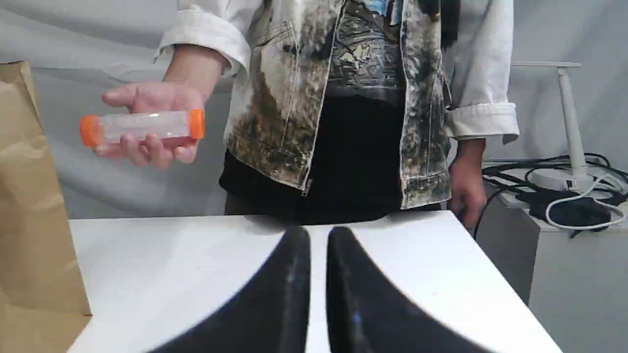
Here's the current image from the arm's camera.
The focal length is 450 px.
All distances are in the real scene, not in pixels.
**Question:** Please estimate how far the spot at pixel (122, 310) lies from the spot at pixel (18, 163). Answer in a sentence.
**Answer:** The Euclidean distance from the spot at pixel (122, 310) to the spot at pixel (18, 163) measures 203 mm.

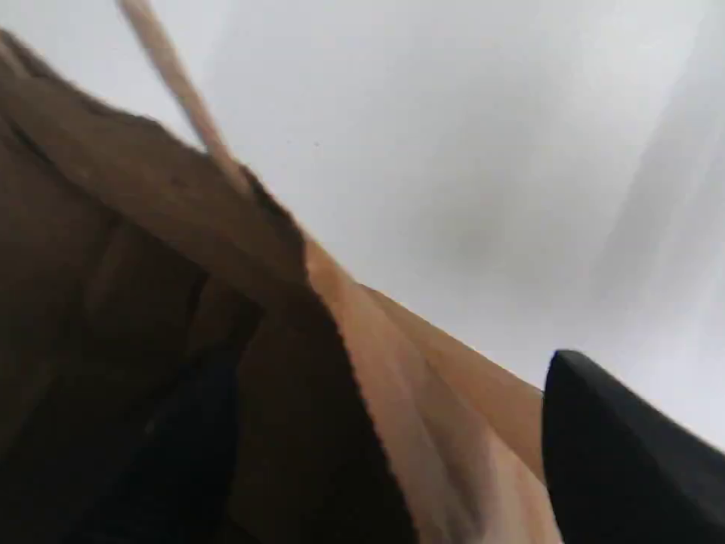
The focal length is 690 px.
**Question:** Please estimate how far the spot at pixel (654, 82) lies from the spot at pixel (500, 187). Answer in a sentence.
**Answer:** The Euclidean distance from the spot at pixel (654, 82) to the spot at pixel (500, 187) measures 91 mm.

